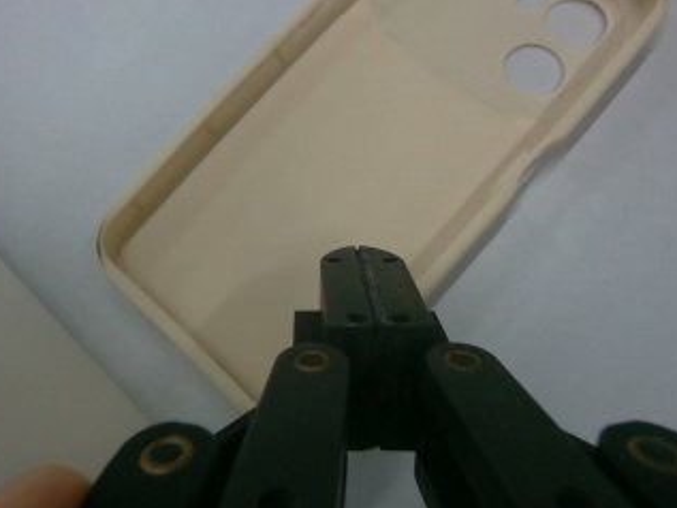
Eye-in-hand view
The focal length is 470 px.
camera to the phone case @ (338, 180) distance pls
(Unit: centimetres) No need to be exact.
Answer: ~14cm
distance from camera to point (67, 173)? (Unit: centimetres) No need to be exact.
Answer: ~14cm
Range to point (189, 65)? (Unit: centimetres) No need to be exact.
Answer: ~15cm
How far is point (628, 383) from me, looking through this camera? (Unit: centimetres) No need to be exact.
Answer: ~12cm
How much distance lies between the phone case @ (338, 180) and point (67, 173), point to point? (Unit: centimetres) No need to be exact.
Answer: ~9cm
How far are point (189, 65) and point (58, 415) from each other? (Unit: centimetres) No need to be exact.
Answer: ~11cm
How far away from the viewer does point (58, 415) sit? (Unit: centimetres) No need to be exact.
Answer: ~12cm
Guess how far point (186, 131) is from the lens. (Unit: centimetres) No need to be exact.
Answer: ~14cm
